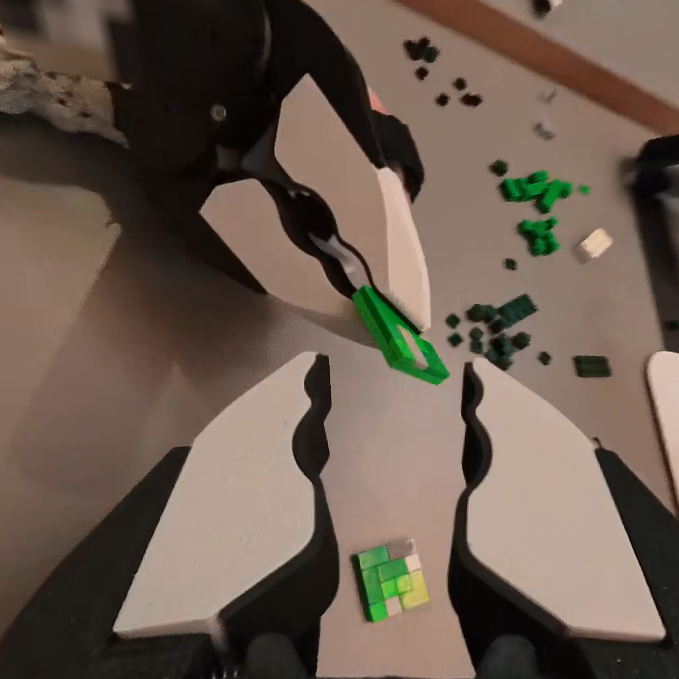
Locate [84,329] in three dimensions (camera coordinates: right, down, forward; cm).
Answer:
(-11.5, -0.1, 23.4)

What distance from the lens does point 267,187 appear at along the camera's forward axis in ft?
0.59

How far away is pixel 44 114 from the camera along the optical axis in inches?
10.36

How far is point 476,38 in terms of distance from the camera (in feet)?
1.47

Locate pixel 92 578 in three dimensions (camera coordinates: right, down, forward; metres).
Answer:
(-0.035, 0.035, 0.068)

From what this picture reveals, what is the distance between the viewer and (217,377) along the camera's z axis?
0.24 metres

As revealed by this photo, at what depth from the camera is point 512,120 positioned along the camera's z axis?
42.2cm

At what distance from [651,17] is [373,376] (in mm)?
594

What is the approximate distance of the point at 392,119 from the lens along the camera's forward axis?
0.626ft

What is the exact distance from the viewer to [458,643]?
21.5 centimetres

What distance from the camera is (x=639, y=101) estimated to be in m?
0.48

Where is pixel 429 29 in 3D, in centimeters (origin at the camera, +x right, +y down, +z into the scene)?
(8.4, -26.3, 43.3)

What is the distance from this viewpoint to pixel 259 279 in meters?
0.18

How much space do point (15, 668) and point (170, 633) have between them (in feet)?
0.06
